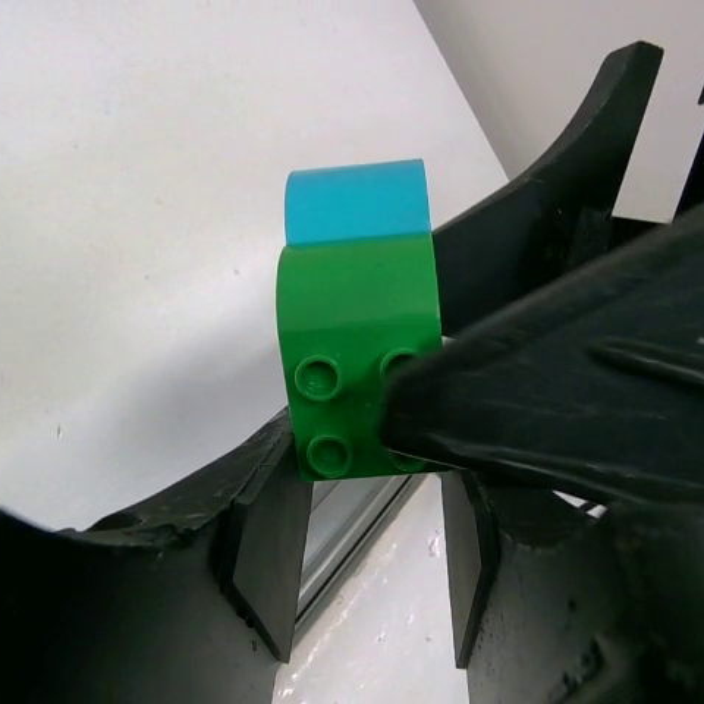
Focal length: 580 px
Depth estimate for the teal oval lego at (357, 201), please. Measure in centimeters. Somewhere near 12.4 cm.
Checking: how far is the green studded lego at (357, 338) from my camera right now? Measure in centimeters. About 11.0 cm.
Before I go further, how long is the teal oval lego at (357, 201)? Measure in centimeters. Around 3.1 cm long.
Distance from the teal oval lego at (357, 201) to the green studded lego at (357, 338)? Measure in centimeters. That's roughly 3.3 cm.
